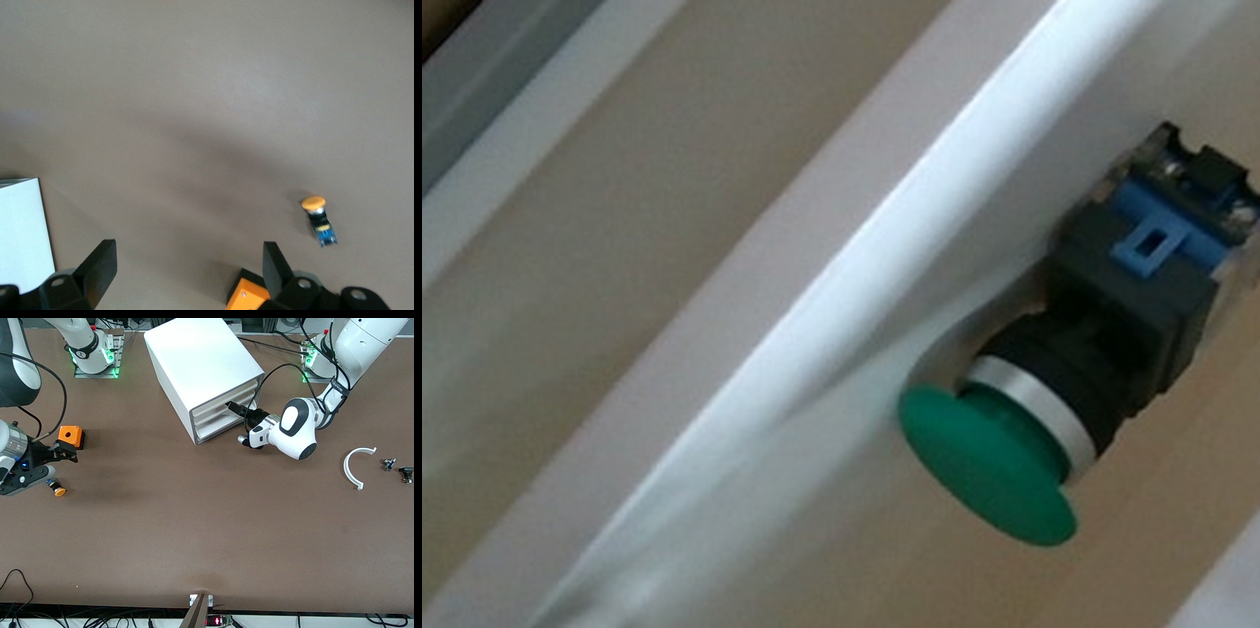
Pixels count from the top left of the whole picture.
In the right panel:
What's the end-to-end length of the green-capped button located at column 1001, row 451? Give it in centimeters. 4.0 centimetres.
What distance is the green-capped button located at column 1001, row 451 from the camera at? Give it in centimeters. 18.9 centimetres.
